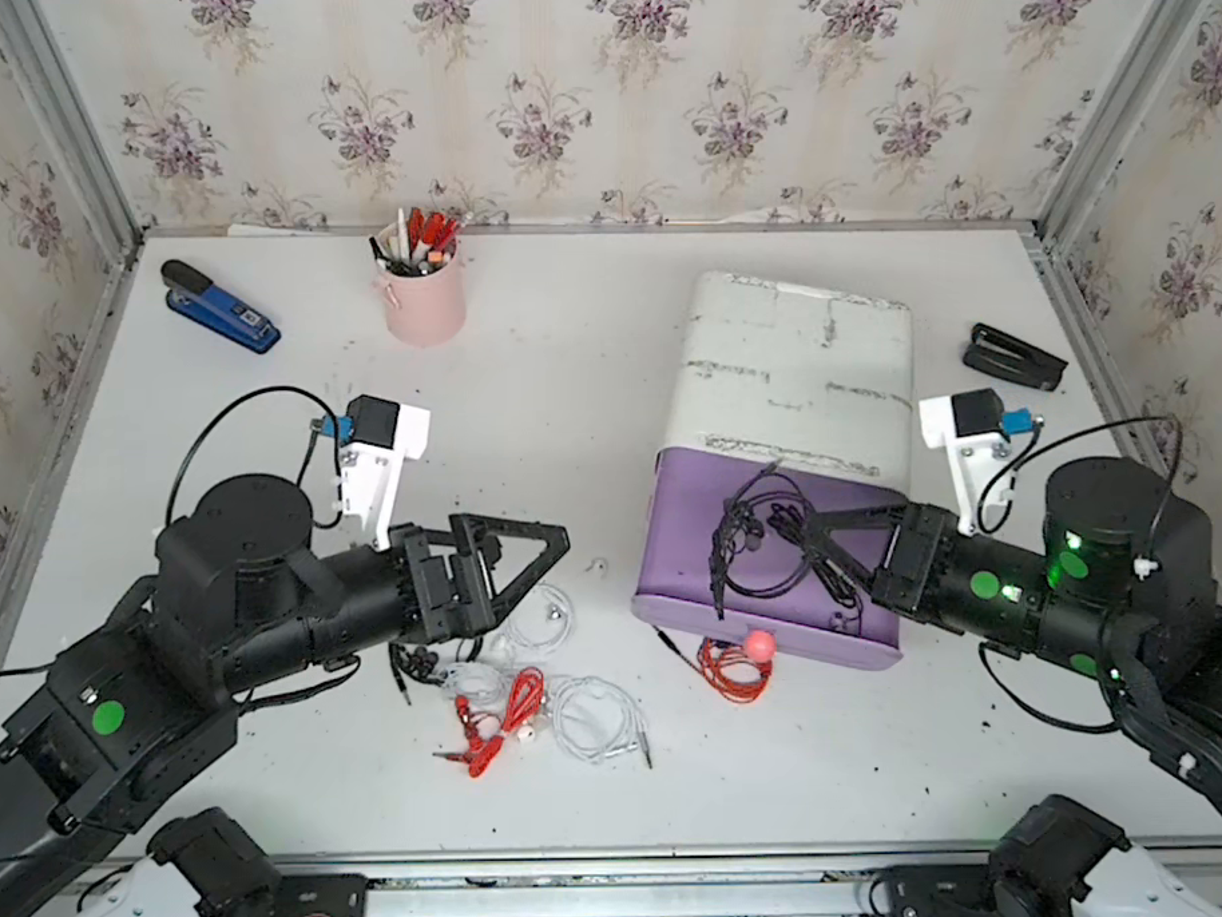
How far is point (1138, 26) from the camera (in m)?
1.053
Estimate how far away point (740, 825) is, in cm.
79.5
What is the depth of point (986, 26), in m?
1.079
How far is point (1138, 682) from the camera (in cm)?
48.3
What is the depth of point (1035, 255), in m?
1.240
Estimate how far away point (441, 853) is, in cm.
79.5
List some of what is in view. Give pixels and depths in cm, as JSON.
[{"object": "black wired earphones coiled", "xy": [837, 598], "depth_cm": 77.0}, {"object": "white wired earphones coiled", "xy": [595, 718], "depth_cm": 85.2}, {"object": "red wired earphones coiled", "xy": [741, 671], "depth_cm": 87.9}, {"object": "pink pen cup", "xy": [420, 308], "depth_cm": 105.6}, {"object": "black stapler", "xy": [990, 348], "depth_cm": 109.3}, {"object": "blue stapler", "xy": [213, 309], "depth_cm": 110.9}]
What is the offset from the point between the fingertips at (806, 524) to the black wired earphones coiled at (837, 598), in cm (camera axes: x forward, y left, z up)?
11.6, -5.4, -8.2
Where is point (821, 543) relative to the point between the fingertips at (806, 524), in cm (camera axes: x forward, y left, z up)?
-1.7, -0.5, -0.9
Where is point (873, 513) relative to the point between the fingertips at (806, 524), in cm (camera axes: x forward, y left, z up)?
-3.8, -3.2, 1.5
